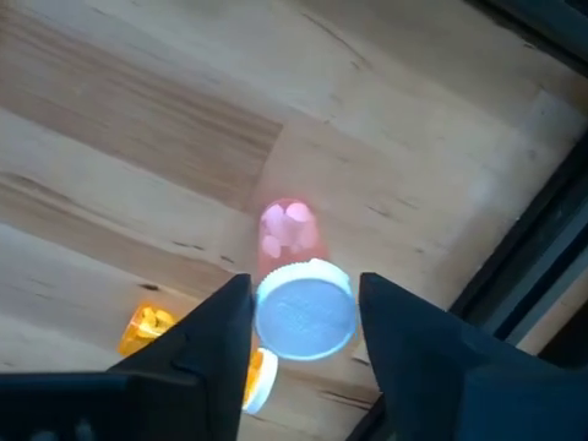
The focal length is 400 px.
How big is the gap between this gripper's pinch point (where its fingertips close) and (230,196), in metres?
0.06

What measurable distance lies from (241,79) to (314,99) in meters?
0.03

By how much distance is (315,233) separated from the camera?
0.16 metres

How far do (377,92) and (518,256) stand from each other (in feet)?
0.28

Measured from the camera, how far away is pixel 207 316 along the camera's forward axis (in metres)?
0.08

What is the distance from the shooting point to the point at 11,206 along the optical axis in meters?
0.15

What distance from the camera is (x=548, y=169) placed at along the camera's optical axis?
16.1 centimetres

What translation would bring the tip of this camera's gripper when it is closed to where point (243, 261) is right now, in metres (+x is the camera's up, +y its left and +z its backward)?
(0.001, 0.027, -0.058)

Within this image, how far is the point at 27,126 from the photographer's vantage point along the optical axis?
137mm

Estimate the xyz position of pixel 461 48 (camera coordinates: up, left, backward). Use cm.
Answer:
(6.0, -5.8, -14.1)

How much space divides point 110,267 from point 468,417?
0.15 metres

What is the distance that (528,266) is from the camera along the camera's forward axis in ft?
0.51

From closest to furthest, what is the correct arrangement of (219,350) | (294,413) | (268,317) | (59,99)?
1. (219,350)
2. (268,317)
3. (59,99)
4. (294,413)

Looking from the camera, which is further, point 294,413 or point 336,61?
point 294,413

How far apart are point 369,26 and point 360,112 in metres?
0.03

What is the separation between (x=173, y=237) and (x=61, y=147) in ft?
0.17

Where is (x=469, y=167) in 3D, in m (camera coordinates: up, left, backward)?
(0.021, -0.068, -0.158)

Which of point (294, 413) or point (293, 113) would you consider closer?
point (293, 113)

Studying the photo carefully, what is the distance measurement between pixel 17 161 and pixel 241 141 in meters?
0.08

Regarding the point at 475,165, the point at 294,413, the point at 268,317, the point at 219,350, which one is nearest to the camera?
the point at 219,350

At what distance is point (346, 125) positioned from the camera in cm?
14.8

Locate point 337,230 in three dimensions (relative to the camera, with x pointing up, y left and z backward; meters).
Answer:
(-0.004, -0.018, -0.165)

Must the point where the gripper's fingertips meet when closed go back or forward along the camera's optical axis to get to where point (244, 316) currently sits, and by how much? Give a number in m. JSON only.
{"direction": "back", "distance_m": 0.025}

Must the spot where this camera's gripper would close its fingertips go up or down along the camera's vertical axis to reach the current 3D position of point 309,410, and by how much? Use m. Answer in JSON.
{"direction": "down", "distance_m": 0.078}

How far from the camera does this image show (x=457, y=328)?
0.07 meters

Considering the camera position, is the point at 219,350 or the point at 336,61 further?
the point at 336,61

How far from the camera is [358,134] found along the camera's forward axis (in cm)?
14.9
